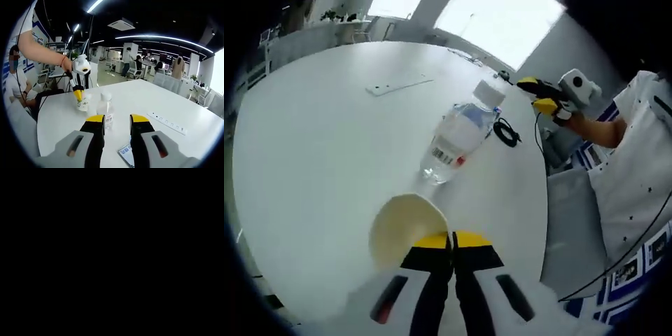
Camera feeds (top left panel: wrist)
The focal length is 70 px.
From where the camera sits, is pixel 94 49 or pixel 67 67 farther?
pixel 94 49

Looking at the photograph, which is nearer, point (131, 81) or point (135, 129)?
point (135, 129)

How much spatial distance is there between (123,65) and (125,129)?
359.3 centimetres

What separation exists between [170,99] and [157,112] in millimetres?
301

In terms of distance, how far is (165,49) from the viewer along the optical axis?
13.806 feet

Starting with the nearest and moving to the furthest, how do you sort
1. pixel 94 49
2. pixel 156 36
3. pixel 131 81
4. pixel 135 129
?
pixel 135 129
pixel 131 81
pixel 156 36
pixel 94 49

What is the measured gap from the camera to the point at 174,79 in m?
0.80

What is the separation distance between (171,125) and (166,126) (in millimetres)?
36

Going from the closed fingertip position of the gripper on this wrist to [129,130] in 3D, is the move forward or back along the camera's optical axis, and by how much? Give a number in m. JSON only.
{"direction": "forward", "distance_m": 0.139}

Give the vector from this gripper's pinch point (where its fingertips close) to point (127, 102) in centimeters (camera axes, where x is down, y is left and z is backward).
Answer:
(8.6, -6.8, -34.8)

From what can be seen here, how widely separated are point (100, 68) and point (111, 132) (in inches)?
190.31

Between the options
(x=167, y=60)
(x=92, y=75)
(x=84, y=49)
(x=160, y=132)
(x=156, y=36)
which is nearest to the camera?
(x=160, y=132)

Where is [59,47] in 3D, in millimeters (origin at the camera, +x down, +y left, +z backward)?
(-2232, 3665, -3410)

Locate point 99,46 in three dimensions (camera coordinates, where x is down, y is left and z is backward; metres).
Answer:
(-2.551, 1.243, -4.841)

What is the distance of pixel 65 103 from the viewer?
0.36m

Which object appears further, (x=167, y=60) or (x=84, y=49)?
(x=167, y=60)

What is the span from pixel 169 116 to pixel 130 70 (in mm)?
2853

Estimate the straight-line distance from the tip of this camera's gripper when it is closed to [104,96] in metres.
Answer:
0.09

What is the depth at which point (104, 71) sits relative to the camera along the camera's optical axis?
4552 mm

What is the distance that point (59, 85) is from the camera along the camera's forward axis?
145.5 cm

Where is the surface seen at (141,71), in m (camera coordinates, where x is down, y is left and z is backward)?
(-0.423, -1.065, -2.895)

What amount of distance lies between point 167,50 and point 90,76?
548.1 cm

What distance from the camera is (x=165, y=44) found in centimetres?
404.1

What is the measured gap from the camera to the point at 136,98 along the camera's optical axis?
53.6cm

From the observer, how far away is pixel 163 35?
2735 mm

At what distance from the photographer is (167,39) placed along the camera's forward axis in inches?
123.18

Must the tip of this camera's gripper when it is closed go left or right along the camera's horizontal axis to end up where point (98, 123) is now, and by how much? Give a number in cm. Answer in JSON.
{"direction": "left", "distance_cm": 3.2}
